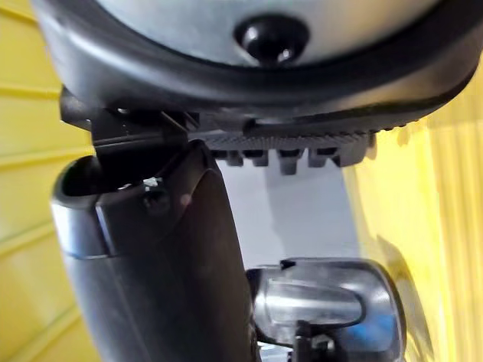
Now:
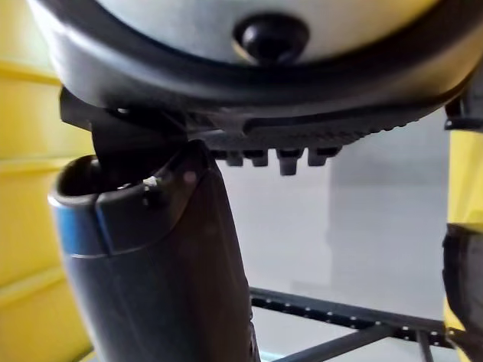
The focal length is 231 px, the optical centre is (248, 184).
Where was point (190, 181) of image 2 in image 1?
on the gripper
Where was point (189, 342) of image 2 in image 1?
on the gripper
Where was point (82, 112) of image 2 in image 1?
on the gripper
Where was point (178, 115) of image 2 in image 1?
on the gripper
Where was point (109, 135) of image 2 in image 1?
on the gripper
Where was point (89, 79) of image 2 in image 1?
on the gripper
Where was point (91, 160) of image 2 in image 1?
on the gripper
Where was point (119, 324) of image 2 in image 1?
on the gripper
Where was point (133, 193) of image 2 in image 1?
on the gripper
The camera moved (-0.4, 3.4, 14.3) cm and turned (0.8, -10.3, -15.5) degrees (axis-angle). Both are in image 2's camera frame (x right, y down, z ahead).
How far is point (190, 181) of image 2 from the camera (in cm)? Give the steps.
In image 1: it moves with the camera, so can't triangulate
Estimated depth ≈ 6.3 cm
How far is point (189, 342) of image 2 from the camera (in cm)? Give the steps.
In image 1: it moves with the camera, so can't triangulate
Estimated depth ≈ 6.2 cm
